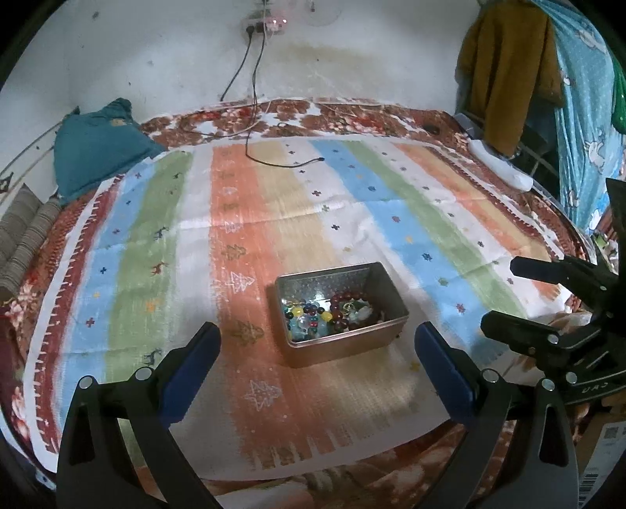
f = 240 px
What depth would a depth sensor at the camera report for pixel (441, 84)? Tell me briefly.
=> Maybe 39in.
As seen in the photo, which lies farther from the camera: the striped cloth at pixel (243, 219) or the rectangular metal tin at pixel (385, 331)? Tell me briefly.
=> The striped cloth is further.
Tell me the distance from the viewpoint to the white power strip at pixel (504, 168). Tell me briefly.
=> It's roughly 31in from the lens.
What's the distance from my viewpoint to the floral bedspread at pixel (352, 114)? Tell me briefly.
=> It's roughly 36in from the lens.
